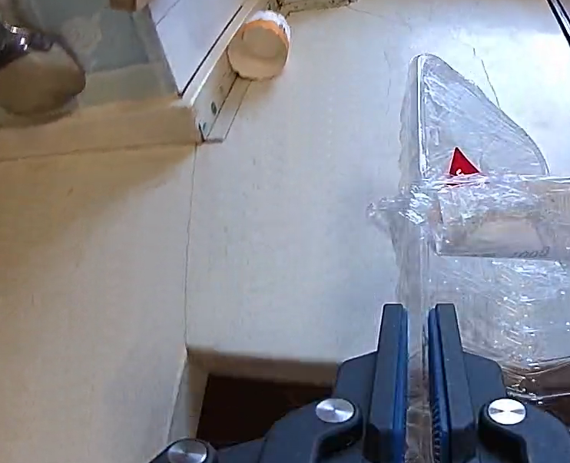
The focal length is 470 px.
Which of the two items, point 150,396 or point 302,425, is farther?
point 150,396

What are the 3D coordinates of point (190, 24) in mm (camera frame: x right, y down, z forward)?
(-90, -174, 382)

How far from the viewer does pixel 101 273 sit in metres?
0.339

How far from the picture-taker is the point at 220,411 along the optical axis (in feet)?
1.061

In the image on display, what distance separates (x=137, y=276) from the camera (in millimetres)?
329

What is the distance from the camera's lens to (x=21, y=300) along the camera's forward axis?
13.46 inches

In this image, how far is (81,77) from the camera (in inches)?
14.87

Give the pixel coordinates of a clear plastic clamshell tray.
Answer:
[472, 172]

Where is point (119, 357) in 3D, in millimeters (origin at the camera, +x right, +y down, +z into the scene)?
(-112, 81, 292)

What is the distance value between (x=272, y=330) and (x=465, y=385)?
0.205 m

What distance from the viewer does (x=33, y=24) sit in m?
0.340

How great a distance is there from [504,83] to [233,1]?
0.287 metres

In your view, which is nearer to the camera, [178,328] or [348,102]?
[178,328]

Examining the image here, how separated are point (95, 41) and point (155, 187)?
0.132 meters

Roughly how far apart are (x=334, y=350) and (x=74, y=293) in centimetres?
20.1

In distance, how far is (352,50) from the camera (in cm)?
45.0

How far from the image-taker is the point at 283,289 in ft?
0.967

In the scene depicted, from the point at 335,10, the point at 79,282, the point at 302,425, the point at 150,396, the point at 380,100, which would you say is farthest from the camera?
the point at 335,10
